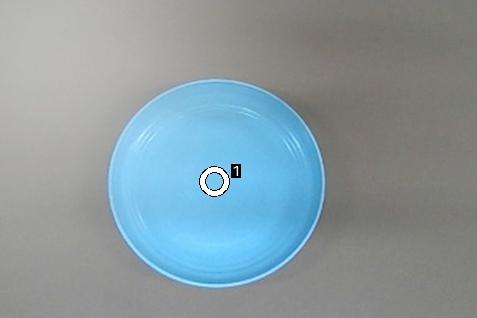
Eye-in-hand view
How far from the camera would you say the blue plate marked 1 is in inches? 20.8
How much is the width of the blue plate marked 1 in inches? 7.8
